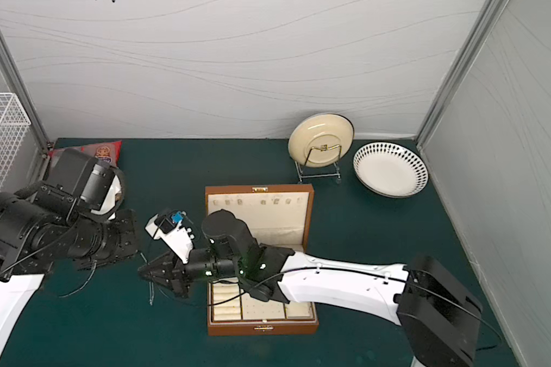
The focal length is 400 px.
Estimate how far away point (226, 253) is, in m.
0.630
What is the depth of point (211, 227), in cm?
62.6
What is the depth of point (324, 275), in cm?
57.0
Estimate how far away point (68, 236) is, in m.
0.417
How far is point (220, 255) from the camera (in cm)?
63.7
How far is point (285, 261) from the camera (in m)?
0.612
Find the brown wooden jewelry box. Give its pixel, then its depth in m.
(288, 213), 0.889 m
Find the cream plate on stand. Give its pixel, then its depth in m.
(323, 140), 1.032 m
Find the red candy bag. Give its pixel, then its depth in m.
(109, 152), 1.142 m
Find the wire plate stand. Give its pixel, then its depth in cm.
(321, 162), 108.4 cm
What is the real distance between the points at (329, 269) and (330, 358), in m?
0.370
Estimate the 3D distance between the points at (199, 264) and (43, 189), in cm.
31.2
